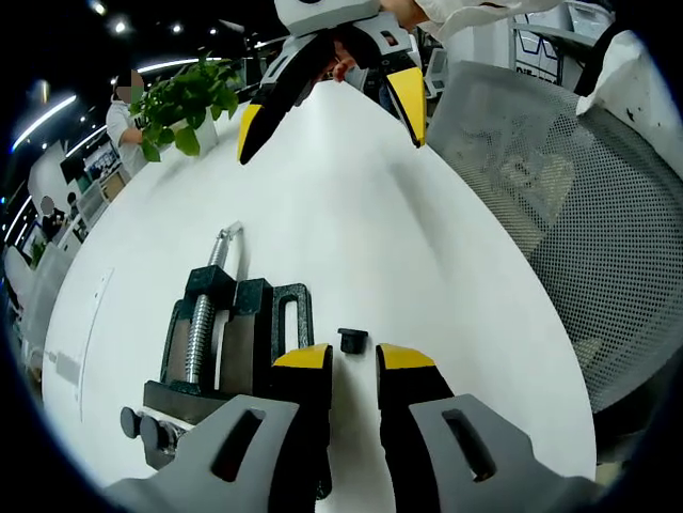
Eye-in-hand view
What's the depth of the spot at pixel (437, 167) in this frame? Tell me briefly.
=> I'd estimate 0.27 m.
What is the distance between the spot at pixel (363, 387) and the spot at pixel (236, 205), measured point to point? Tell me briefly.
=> It's about 0.26 m.
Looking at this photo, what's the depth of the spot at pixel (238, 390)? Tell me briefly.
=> The camera is 0.09 m from the spot at pixel (238, 390).
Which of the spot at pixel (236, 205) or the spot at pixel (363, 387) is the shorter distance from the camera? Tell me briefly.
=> The spot at pixel (363, 387), it seems.
